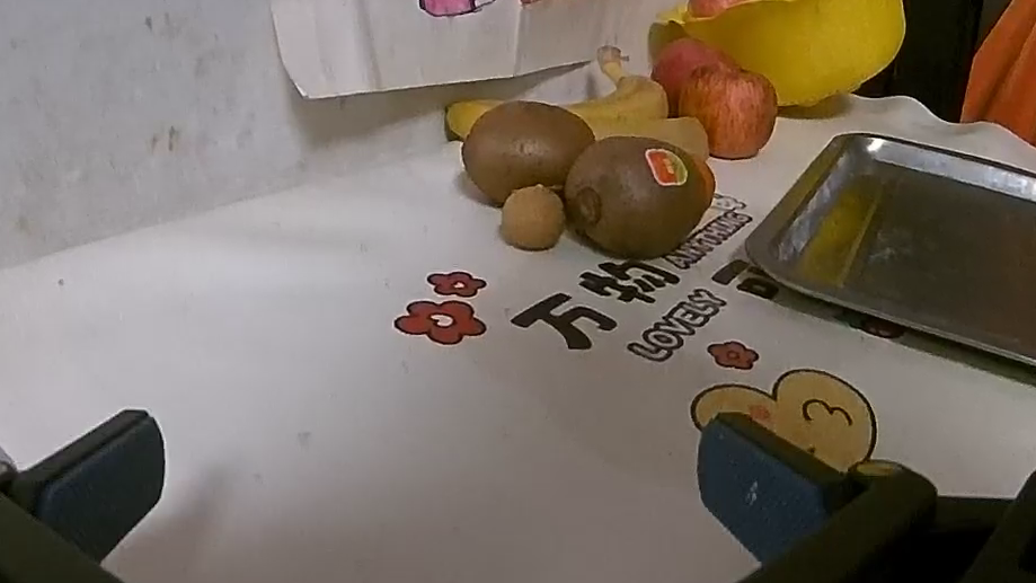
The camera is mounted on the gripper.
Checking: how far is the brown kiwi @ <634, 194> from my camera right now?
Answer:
The brown kiwi @ <634, 194> sits 0.344 m from the camera.
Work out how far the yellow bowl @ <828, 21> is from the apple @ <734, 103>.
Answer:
In the real scene, the yellow bowl @ <828, 21> and the apple @ <734, 103> are separated by 0.141 m, point to point.
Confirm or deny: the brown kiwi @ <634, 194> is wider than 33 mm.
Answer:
yep
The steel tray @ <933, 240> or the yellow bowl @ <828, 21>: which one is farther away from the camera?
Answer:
Comparing the steel tray @ <933, 240> with the yellow bowl @ <828, 21>, the object at greater depth is the yellow bowl.
